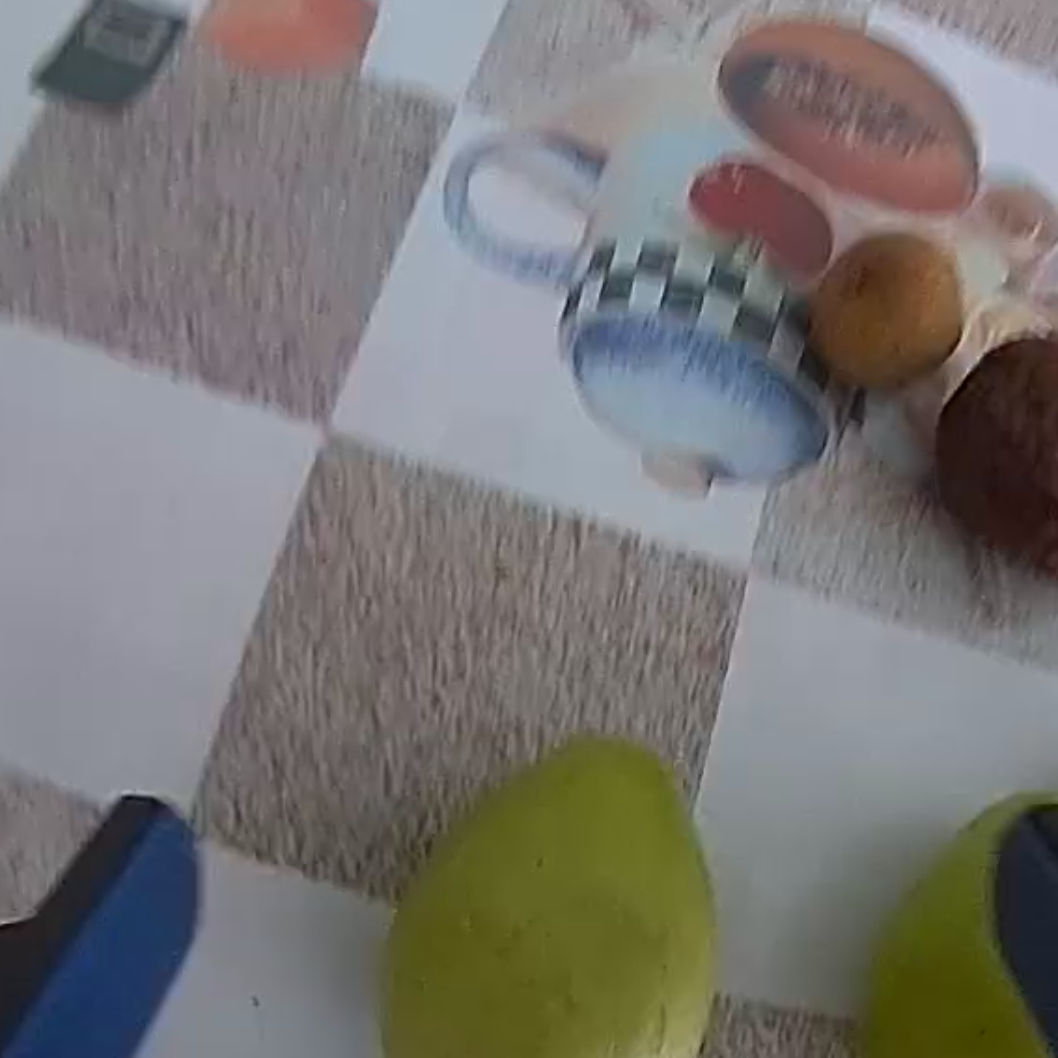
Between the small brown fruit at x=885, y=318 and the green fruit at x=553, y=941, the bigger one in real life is the green fruit.
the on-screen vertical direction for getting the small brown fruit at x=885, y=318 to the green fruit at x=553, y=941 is down
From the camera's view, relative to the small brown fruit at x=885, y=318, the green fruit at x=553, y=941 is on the left.
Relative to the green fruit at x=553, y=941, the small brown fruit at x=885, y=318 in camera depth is farther.
